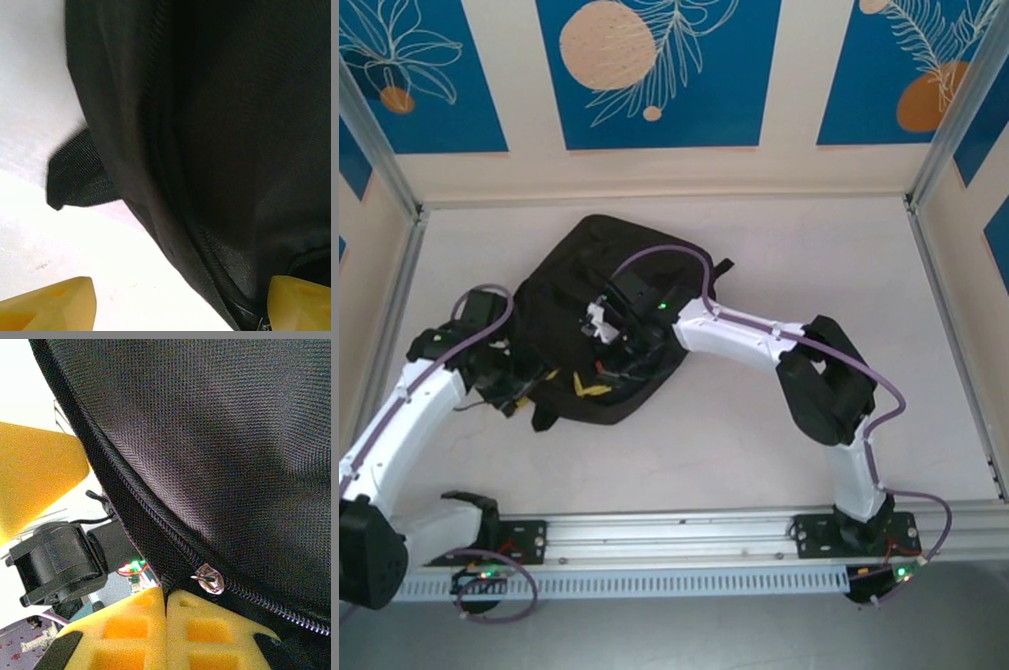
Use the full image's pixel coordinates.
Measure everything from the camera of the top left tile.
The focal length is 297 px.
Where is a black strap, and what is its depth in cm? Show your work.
Pixel: (78, 170)
Endpoints: (60, 147), (86, 206)
Span in the image = sqrt((86 - 60)**2 + (206 - 147)**2) = 64 px
Real span ~ 4.1 cm
Distance = focal length * real span / span in the image = 297 * 4.1 / 64 = 19.0 cm
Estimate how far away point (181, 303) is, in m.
0.259
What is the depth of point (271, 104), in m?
0.168
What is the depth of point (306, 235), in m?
0.201
